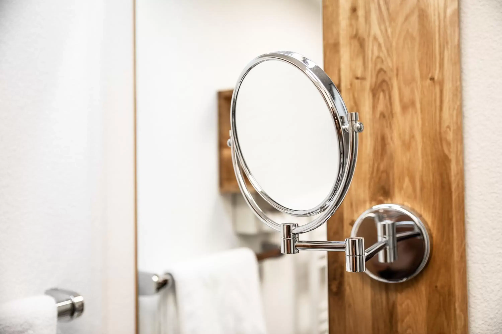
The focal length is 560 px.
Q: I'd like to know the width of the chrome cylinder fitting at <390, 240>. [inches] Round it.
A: Roughly 1 in
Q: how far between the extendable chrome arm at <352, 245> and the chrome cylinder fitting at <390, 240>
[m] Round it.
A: Roughly 0.14 m
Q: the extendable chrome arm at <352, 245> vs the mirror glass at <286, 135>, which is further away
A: The mirror glass
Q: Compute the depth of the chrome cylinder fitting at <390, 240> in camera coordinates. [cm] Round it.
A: Roughly 66 cm
